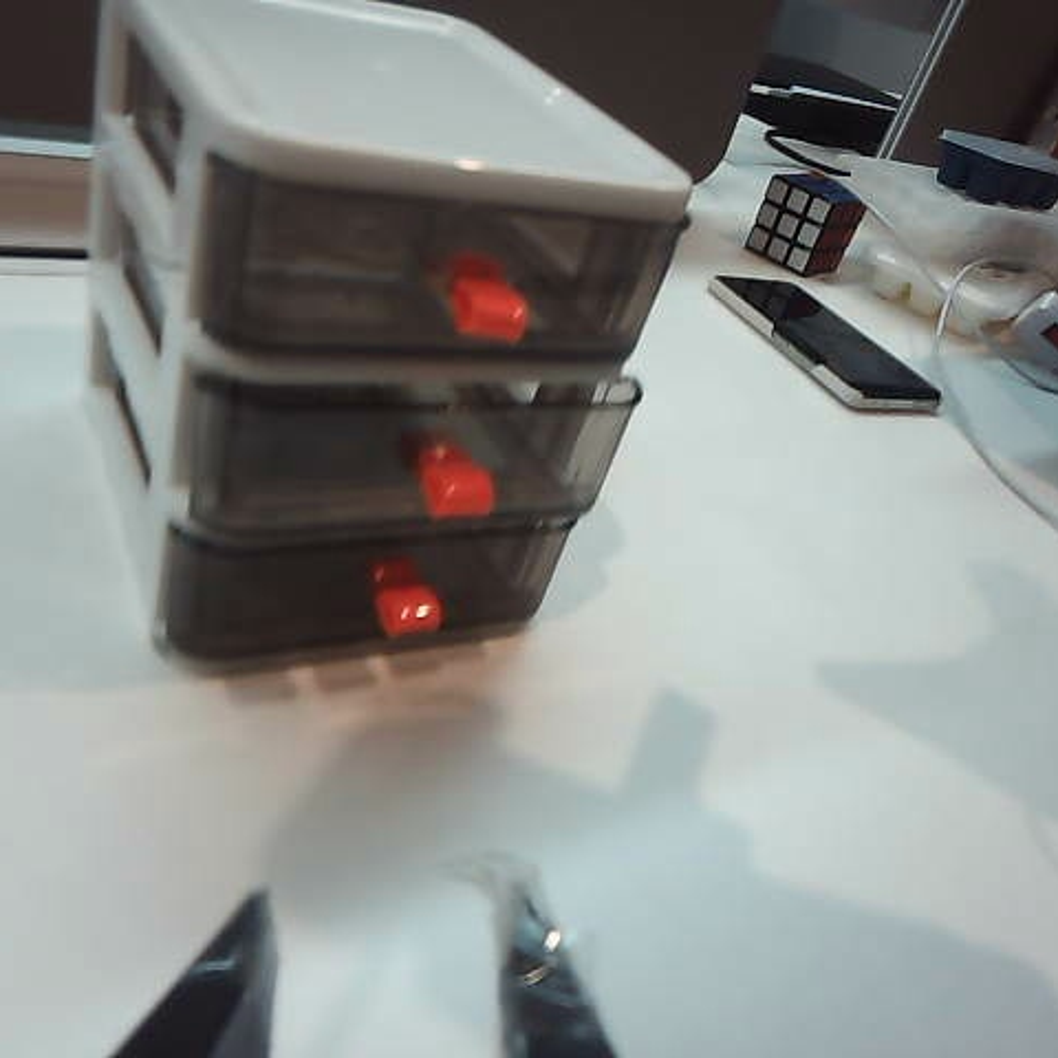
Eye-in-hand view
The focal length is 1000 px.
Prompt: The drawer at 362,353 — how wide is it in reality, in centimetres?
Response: 3.8 centimetres

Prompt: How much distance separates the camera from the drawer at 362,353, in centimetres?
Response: 25.2 centimetres

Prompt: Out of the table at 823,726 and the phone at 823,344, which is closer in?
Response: the table

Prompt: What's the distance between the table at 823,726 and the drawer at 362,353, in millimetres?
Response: 215 millimetres

